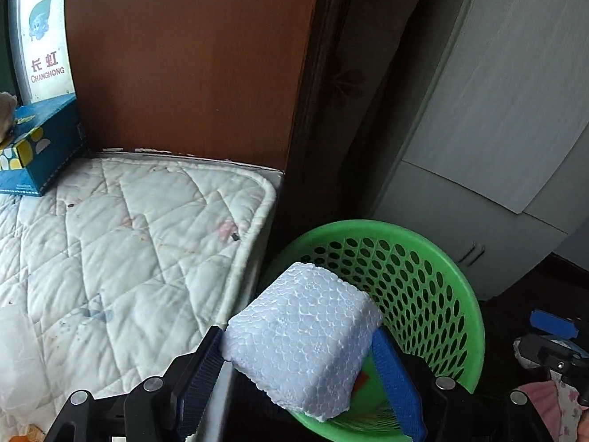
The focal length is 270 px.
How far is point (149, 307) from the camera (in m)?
0.193
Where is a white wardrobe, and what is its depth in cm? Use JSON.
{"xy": [498, 146], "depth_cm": 40.7}
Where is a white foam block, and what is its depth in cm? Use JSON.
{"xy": [301, 340], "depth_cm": 11.3}
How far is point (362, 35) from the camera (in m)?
0.373
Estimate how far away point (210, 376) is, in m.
0.094
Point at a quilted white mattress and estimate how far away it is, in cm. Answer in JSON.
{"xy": [121, 264], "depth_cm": 20.9}
